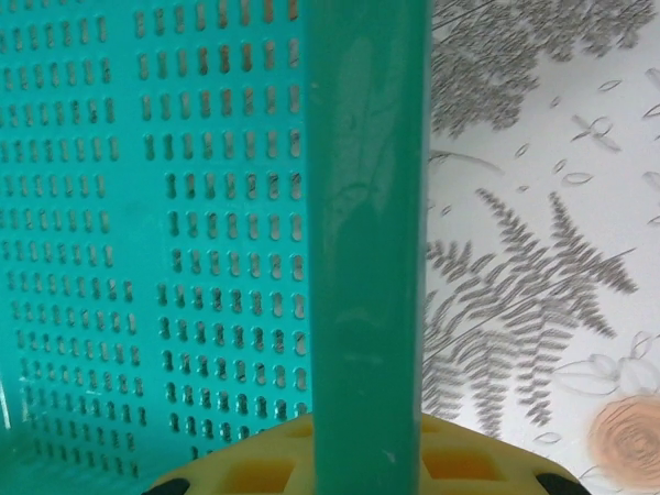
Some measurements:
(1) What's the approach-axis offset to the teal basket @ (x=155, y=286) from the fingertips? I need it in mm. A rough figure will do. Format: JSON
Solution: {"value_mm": 92}
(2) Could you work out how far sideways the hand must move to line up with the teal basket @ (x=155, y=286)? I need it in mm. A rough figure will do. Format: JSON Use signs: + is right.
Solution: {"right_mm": -85}
